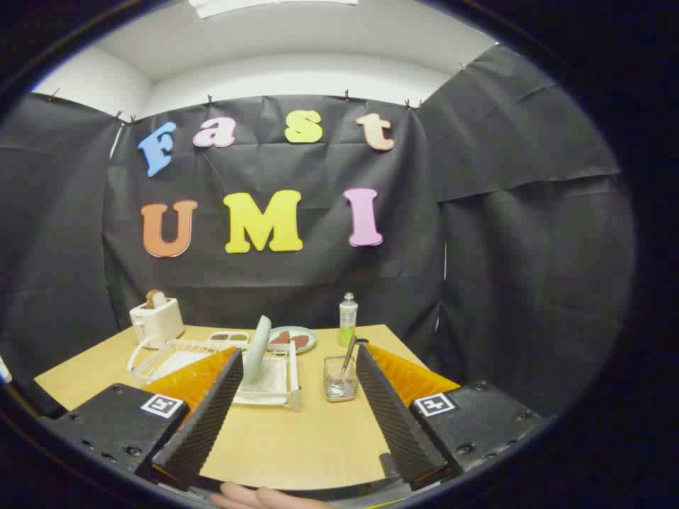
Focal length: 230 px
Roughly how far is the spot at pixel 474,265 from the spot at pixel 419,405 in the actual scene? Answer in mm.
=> 998 mm
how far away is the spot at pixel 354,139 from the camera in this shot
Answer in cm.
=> 103.2 cm
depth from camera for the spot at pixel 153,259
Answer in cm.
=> 81.3 cm
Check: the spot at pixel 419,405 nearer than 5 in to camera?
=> yes
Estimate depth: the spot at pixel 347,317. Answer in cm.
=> 71.7 cm
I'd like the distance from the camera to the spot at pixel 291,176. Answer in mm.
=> 968 mm
